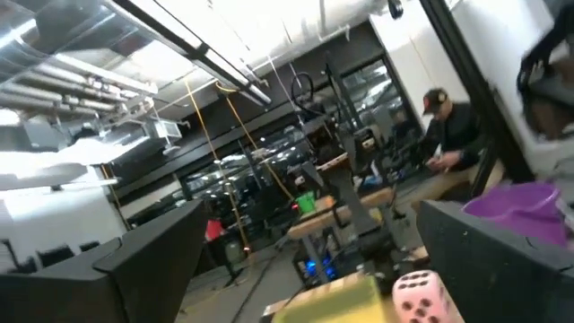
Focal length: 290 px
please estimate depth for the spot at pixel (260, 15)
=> 374.3 centimetres
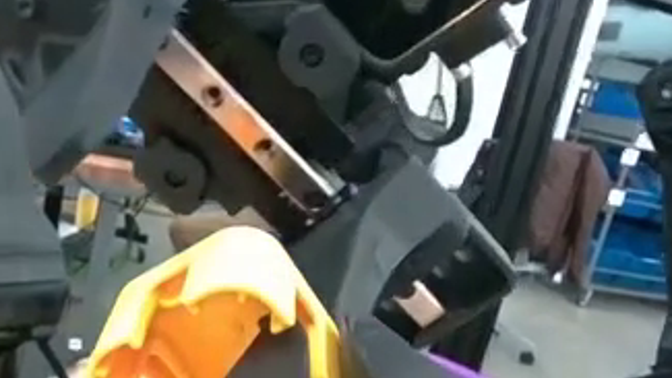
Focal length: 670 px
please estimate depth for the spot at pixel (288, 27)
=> 18.8 centimetres
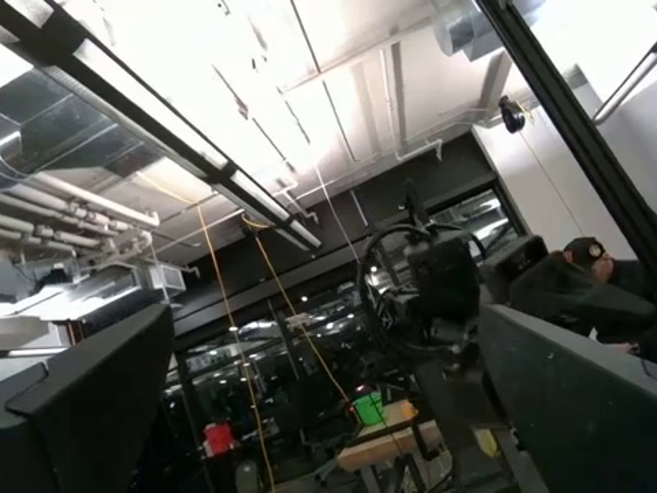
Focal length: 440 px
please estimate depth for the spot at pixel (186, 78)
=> 291.9 centimetres
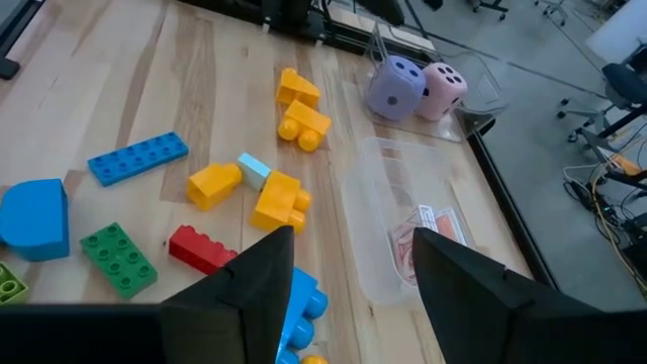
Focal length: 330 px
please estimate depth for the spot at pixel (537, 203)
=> 228.8 centimetres
